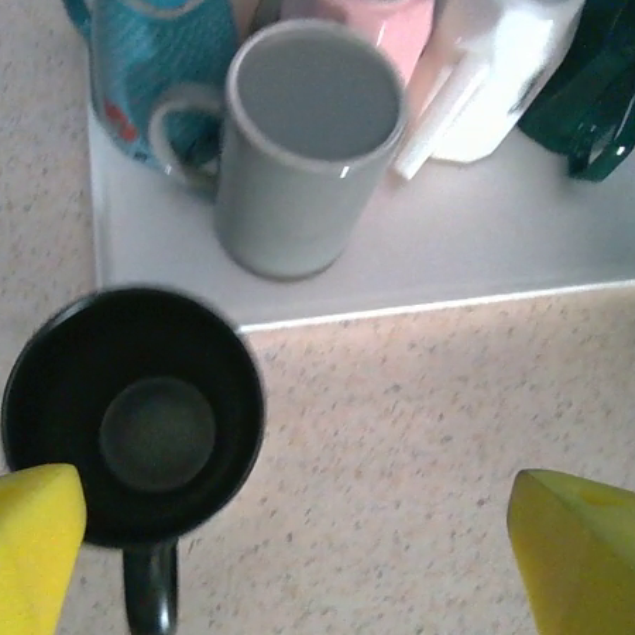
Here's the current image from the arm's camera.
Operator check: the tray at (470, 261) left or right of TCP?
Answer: right
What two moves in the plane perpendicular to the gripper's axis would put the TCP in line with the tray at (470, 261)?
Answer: right: 10.7 cm / down: 6.1 cm
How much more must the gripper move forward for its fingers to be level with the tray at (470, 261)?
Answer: approximately 24.3 cm
